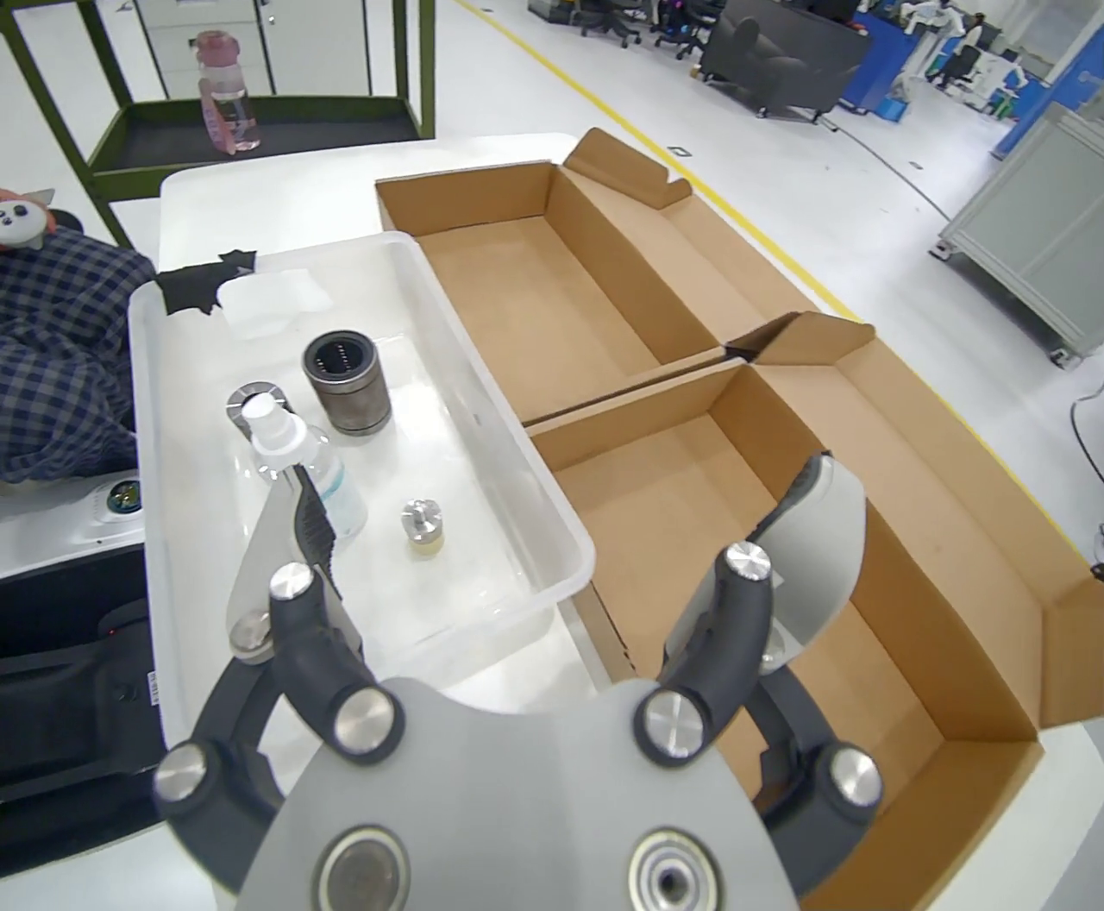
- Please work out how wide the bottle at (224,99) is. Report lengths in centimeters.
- 9.0 cm
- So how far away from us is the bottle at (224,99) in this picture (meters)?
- 0.777 m
